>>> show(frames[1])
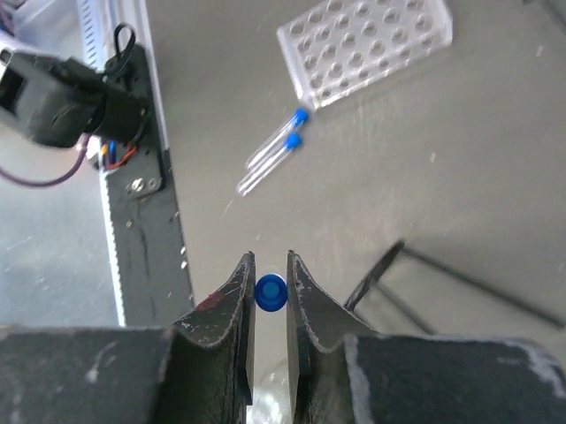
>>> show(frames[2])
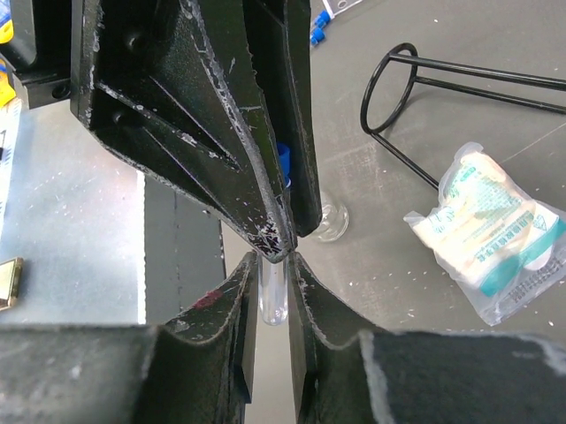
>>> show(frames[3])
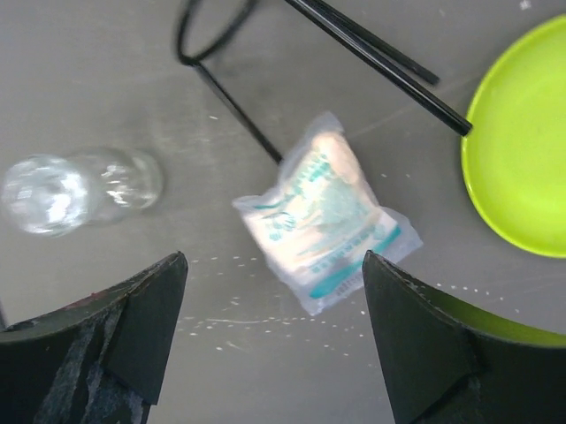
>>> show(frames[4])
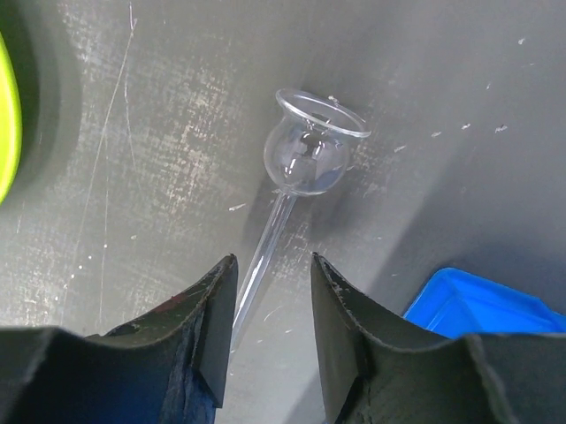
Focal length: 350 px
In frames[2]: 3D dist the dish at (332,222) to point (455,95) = 16.6 cm
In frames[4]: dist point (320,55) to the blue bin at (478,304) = 11.8 cm
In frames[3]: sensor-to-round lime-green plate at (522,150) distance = 22.7 cm
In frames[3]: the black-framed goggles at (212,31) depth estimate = 22.2 cm
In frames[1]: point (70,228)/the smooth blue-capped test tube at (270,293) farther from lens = point (70,228)
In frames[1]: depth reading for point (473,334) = 27.5 cm
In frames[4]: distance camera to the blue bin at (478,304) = 14.3 cm
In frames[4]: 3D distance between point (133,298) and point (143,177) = 7.0 cm
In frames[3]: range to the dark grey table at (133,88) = 22.9 cm
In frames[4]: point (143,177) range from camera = 15.0 cm
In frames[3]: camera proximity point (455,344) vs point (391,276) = point (455,344)
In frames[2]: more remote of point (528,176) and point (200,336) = point (528,176)
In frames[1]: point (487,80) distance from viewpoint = 27.5 cm
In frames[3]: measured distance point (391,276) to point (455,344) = 4.2 cm
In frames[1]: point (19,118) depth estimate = 32.2 cm
